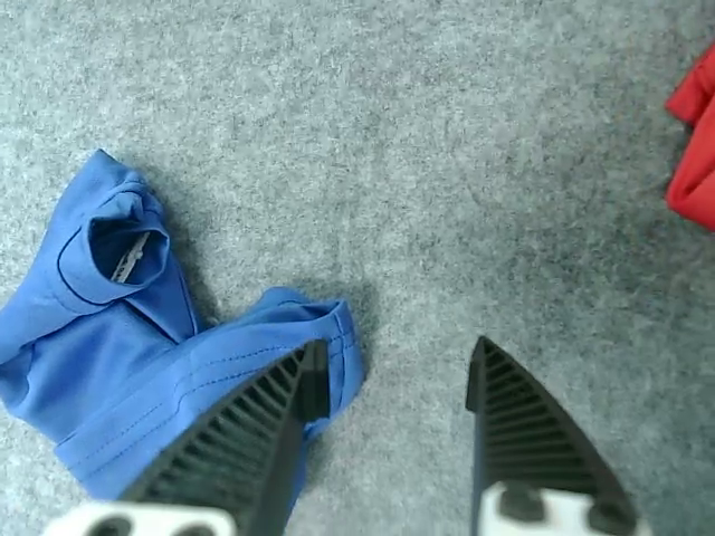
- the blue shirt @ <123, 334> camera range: 221 millimeters
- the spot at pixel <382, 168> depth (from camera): 239 millimeters
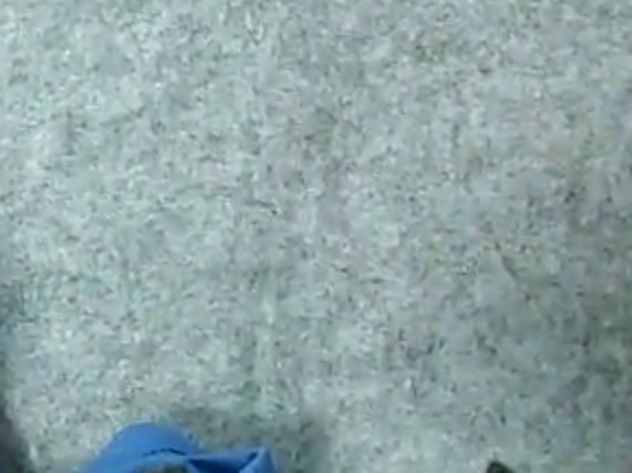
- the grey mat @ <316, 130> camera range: 268 millimeters
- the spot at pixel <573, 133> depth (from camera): 254 millimeters
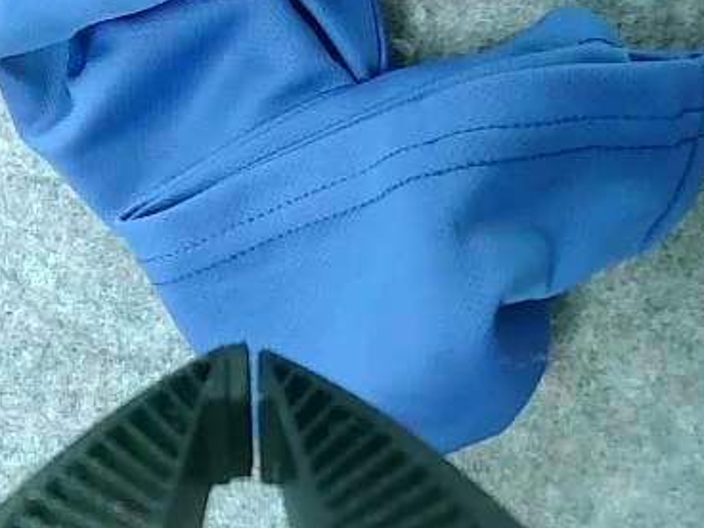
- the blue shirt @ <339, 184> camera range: 191 millimeters
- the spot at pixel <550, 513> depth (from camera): 236 millimeters
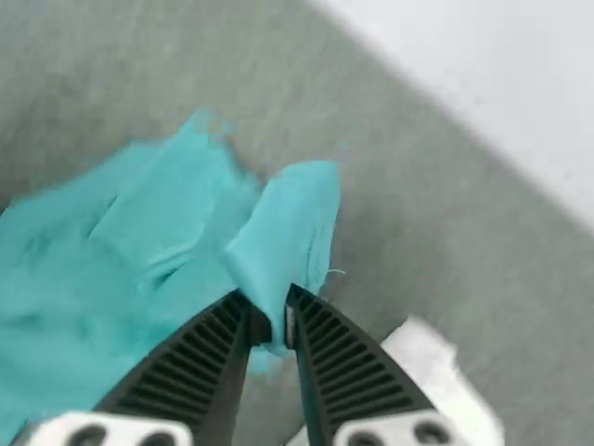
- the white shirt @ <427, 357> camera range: 342 millimeters
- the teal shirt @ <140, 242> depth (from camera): 307 millimeters
